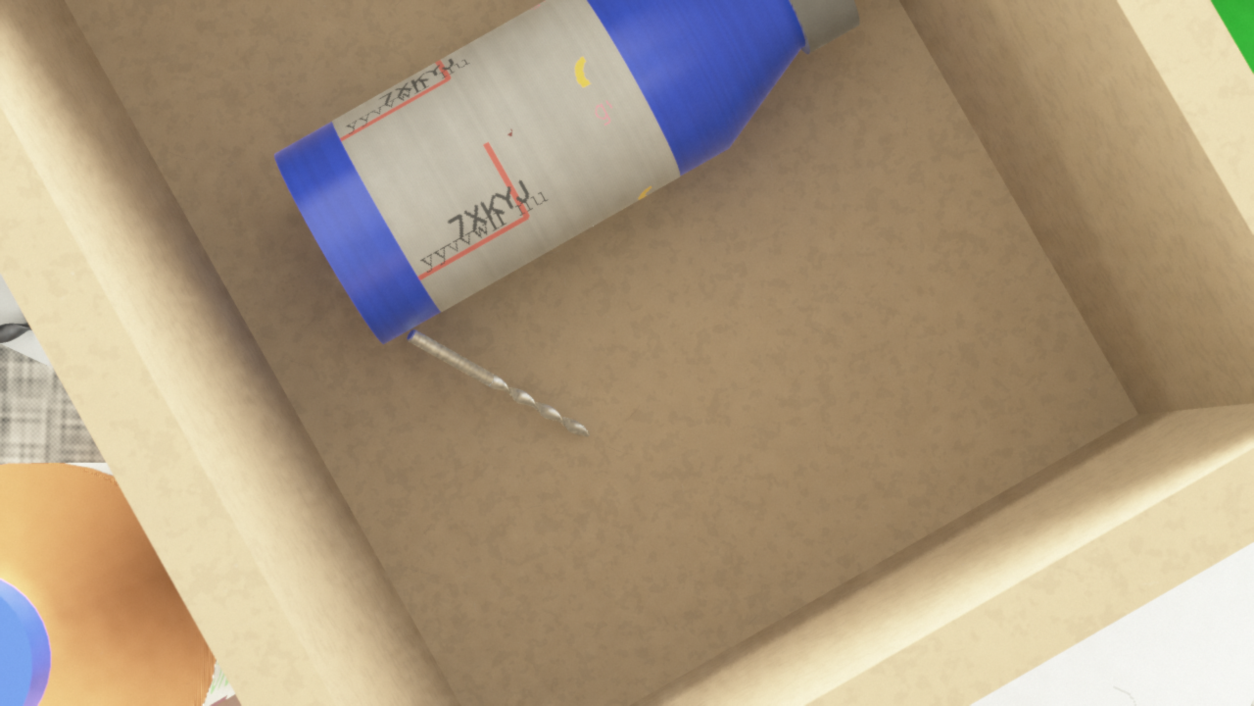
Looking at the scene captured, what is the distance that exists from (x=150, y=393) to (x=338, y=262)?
124mm

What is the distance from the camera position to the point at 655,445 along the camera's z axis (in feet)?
1.887

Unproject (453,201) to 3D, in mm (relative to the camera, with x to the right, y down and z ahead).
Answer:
(-38, -33, 529)

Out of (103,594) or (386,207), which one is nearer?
(103,594)

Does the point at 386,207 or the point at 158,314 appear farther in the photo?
the point at 386,207

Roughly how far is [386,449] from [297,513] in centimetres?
9.0

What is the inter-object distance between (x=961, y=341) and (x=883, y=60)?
0.069 m

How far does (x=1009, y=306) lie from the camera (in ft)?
1.892

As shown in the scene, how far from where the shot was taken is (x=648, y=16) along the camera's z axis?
1.742 feet

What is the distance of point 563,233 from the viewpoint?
54.5cm

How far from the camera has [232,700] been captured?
0.516m

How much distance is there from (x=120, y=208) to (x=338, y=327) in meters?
0.103

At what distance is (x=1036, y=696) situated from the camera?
57.5 cm

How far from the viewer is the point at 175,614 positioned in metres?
0.447

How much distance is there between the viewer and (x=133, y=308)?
42.9 cm

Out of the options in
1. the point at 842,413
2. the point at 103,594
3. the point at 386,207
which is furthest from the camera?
the point at 842,413

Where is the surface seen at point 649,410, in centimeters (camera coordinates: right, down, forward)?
(0.5, 1.4, 57.6)

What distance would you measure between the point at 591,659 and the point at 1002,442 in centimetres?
11.0

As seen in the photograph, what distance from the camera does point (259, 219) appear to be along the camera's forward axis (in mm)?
578

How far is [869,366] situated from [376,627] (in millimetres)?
140

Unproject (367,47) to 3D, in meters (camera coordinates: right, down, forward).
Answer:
(-0.062, -0.073, 0.579)

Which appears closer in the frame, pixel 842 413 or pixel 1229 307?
pixel 1229 307

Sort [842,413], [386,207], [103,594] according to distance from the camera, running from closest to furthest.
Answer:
1. [103,594]
2. [386,207]
3. [842,413]
